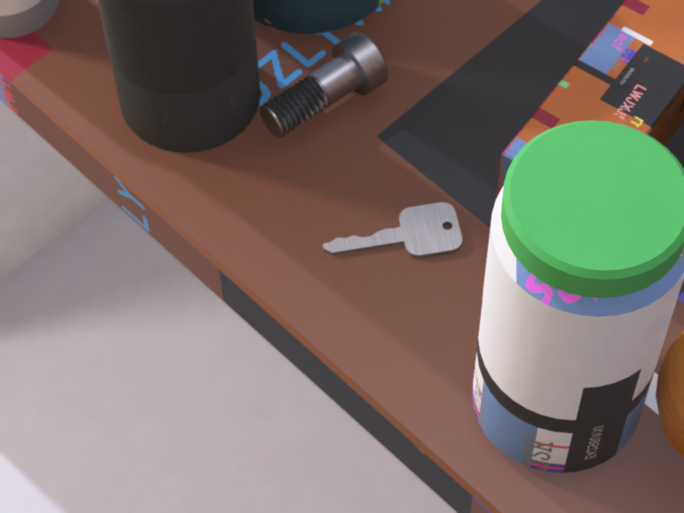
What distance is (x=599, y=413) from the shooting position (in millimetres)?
577

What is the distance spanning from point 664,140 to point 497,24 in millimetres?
94

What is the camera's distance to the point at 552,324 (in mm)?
527

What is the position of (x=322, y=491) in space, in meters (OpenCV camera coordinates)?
(-0.016, 0.189, 1.360)

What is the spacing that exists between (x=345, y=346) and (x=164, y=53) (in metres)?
0.132

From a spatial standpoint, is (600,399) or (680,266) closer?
(680,266)

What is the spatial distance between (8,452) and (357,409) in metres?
0.785

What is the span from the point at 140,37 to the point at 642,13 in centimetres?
20.5

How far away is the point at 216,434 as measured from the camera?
1387 millimetres

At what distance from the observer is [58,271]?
1471 millimetres

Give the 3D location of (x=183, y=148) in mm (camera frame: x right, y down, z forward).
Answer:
(-66, -45, 697)

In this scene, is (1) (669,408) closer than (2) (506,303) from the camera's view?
No

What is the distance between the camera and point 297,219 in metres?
0.682

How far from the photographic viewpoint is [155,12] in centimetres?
62.3

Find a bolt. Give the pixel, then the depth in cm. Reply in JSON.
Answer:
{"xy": [328, 84], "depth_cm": 69.3}

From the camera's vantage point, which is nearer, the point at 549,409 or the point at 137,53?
the point at 549,409

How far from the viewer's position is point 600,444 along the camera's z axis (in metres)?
0.601

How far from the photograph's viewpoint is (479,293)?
0.663m
